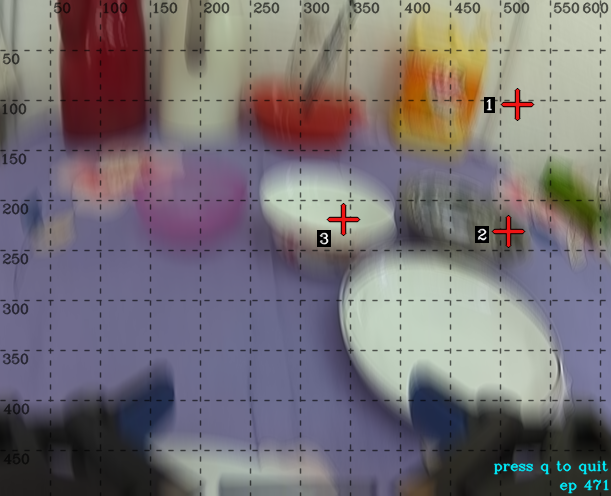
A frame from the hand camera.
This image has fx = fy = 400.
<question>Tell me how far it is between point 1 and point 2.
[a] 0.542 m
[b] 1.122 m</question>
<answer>a</answer>
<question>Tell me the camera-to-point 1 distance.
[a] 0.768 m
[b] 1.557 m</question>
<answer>a</answer>
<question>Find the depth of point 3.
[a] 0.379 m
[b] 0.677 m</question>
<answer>a</answer>
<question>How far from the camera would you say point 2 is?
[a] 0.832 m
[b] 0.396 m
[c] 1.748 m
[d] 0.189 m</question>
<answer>b</answer>
